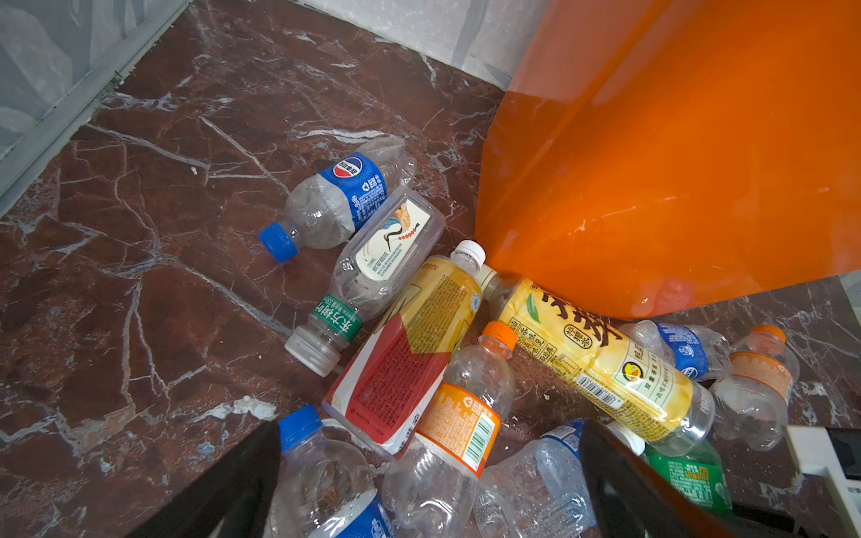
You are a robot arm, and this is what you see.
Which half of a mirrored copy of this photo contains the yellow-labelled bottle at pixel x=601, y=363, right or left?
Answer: Left.
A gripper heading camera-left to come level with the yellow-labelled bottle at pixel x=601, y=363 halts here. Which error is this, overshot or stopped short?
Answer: Overshot.
